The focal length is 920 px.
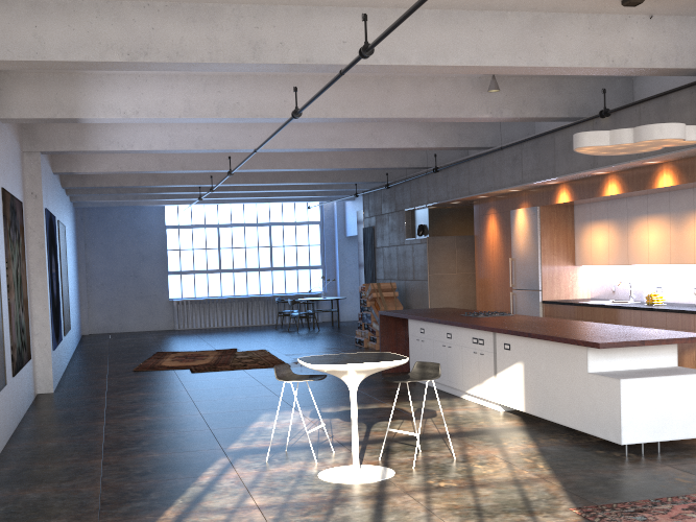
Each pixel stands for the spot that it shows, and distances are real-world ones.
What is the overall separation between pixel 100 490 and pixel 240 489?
3.72 ft

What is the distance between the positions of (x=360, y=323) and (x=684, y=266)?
8753 mm

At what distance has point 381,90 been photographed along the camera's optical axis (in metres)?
11.4

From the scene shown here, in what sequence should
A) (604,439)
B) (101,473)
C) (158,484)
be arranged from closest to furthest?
(158,484), (604,439), (101,473)

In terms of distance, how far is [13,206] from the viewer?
1128 centimetres

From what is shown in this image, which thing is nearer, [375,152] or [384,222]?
[375,152]

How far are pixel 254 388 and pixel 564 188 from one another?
16.9ft

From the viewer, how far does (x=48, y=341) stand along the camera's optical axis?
43.5 ft

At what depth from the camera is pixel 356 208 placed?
26067 millimetres

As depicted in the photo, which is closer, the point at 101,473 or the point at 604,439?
the point at 604,439

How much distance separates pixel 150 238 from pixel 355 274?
19.8ft

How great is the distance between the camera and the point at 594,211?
43.6 ft

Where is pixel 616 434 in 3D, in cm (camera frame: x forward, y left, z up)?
(774, -226, -146)

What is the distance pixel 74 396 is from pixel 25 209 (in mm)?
2714

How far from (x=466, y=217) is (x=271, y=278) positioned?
1084 centimetres

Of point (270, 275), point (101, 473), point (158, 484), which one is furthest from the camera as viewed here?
point (270, 275)

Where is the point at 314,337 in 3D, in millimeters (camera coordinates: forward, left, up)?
(21583, 785, -1801)

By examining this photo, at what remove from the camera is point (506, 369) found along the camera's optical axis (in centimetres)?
989

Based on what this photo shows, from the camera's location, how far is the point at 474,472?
24.0ft

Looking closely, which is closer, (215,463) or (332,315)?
(215,463)

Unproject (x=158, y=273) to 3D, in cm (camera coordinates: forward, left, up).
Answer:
(2641, 544, -35)

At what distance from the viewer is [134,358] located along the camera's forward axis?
1806 cm

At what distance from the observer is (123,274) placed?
1030 inches
